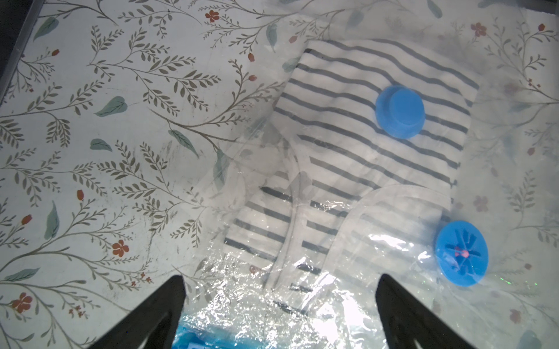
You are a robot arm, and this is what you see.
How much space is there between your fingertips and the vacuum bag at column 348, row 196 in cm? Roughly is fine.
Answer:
13
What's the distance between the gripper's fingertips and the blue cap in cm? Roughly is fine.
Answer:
20
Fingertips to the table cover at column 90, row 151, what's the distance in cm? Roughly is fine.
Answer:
23
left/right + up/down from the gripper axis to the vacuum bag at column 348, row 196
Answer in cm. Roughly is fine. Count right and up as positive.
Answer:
[7, -2]
